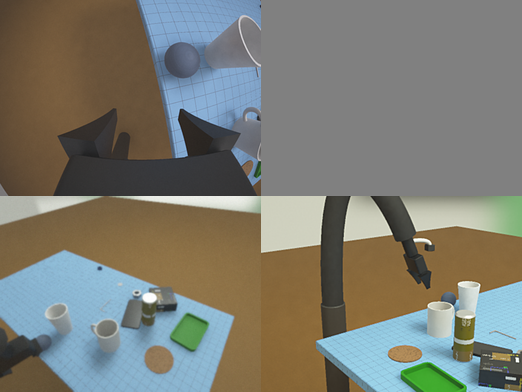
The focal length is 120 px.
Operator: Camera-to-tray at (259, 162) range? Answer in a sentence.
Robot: The tray at (259, 162) sits 18.6 cm from the camera.
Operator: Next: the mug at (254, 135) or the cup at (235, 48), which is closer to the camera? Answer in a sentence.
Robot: Between the mug at (254, 135) and the cup at (235, 48), the one more in the foreground is the cup.
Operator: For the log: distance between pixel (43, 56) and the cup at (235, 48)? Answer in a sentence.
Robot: Measured point to point, pixel (43, 56) and the cup at (235, 48) are 124.5 cm apart.
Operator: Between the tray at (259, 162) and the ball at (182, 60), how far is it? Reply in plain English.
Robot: Straight-line distance, the ball at (182, 60) to the tray at (259, 162): 46.0 cm.
